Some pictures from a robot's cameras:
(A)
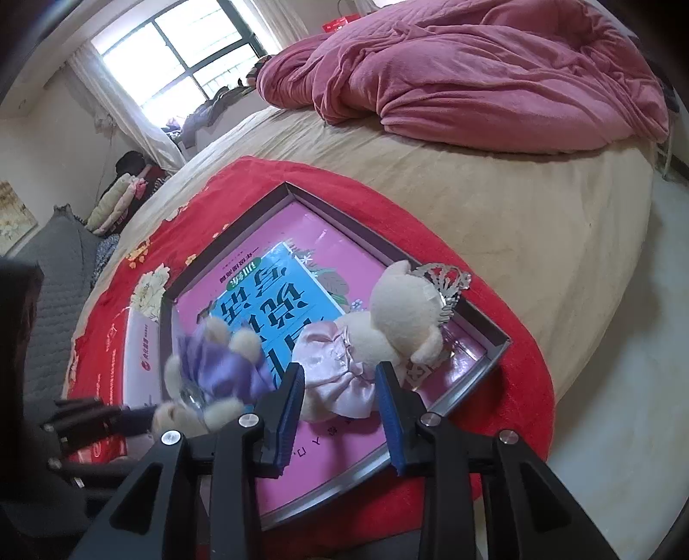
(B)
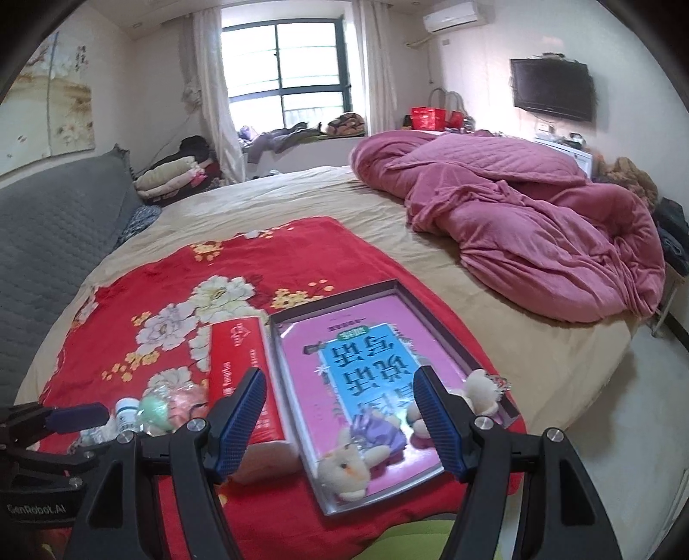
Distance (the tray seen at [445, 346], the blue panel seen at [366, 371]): 11.7 cm
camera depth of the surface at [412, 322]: 39.9 cm
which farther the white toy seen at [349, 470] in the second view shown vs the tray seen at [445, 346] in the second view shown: the tray
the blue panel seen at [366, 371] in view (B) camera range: 33.5 cm
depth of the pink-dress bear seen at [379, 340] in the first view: 13.1 cm
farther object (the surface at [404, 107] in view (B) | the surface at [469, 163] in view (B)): the surface at [404, 107] in view (B)
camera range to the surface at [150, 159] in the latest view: 181.5 cm
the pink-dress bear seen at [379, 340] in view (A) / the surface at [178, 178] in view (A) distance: 155.8 cm
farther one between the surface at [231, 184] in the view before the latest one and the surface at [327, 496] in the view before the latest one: the surface at [231, 184] in the view before the latest one
